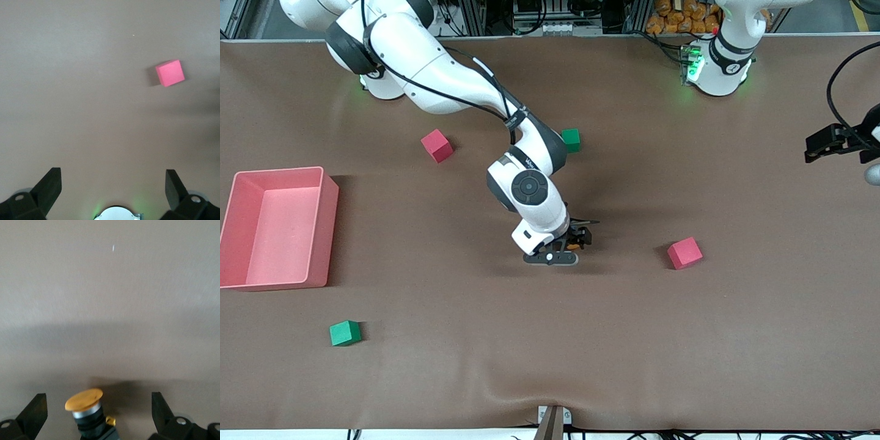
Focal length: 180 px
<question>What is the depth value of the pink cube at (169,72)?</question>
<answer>487 mm.</answer>
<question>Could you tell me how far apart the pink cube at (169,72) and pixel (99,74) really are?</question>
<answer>214 mm.</answer>
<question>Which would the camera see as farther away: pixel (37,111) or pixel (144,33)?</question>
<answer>Pixel (37,111).</answer>
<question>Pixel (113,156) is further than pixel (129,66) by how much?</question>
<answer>90 mm.</answer>
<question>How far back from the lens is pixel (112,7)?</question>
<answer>508 mm.</answer>
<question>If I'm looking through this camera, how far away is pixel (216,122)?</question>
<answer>571 mm.</answer>
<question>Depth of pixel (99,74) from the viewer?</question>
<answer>563 mm.</answer>
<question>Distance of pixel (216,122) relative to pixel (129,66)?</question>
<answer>348 mm.</answer>
